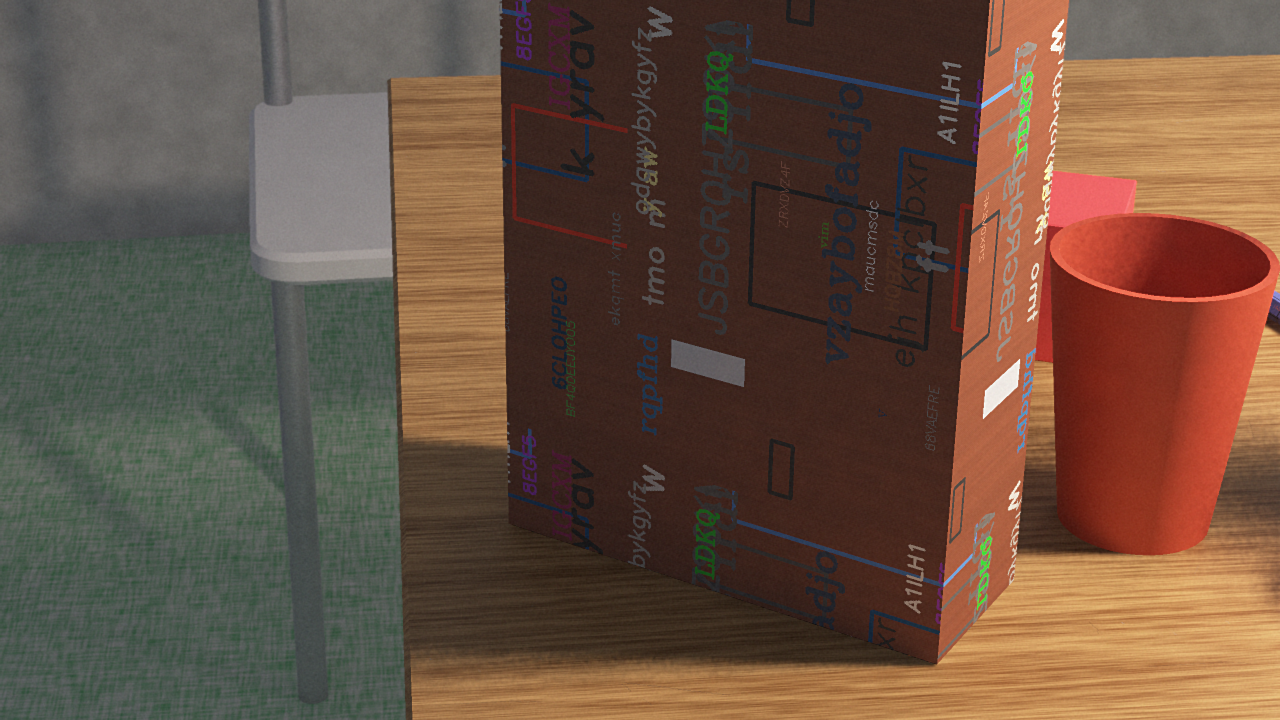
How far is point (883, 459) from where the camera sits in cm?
67.0

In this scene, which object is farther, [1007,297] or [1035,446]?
[1035,446]

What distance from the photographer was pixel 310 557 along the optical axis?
2.063 metres

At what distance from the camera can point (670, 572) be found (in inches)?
28.81

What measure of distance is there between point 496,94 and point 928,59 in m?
0.569

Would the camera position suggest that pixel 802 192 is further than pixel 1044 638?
No

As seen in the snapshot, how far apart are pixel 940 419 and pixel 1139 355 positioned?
0.299ft

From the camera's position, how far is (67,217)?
311.2cm

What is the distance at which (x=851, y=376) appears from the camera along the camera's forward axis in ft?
2.183

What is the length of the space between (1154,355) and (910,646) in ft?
0.393

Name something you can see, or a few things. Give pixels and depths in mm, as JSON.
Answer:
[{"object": "cup", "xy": [1151, 372], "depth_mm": 712}]

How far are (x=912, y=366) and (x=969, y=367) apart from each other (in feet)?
0.053

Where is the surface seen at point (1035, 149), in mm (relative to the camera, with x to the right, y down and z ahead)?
(114, -61, 654)

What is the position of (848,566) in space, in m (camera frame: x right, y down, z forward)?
(0.064, 0.063, 0.692)

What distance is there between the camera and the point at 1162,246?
76.2 cm

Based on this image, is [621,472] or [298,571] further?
[298,571]

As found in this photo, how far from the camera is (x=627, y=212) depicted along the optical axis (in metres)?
0.687

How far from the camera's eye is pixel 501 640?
699 mm
